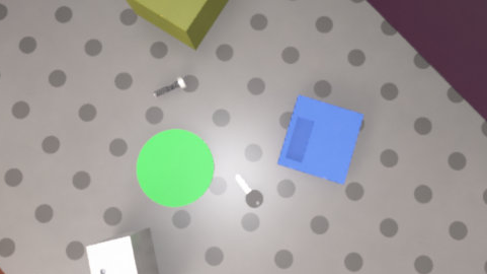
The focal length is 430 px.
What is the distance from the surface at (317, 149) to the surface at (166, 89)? Roughly 187 millimetres
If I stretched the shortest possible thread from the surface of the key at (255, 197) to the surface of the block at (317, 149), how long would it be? Roughly 37 millimetres
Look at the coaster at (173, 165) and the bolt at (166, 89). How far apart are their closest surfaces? Roughly 40 millimetres
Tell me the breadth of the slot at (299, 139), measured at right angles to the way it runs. Roughly 19 millimetres
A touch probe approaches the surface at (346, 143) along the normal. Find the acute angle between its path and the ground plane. Roughly 90°
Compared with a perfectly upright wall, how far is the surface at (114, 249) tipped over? Roughly 90°
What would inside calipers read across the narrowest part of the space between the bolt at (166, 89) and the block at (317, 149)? Roughly 128 millimetres
